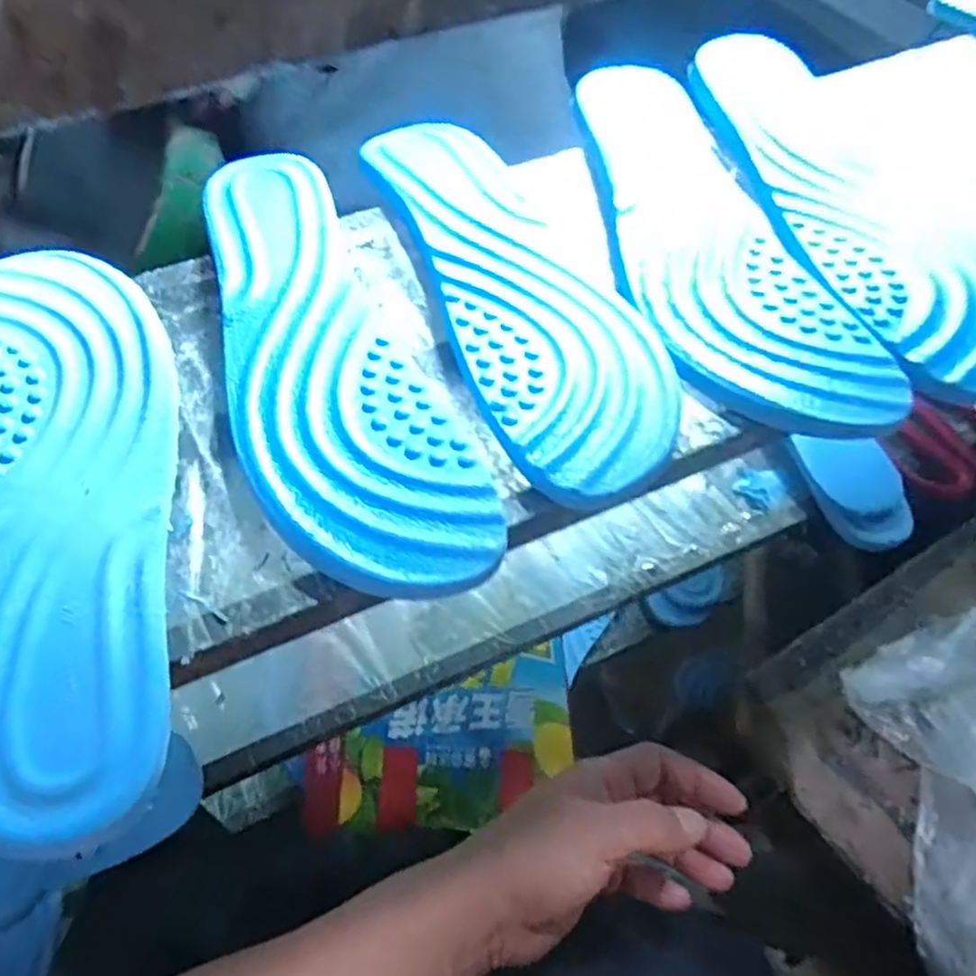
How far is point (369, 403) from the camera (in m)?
0.291
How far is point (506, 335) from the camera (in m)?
0.313
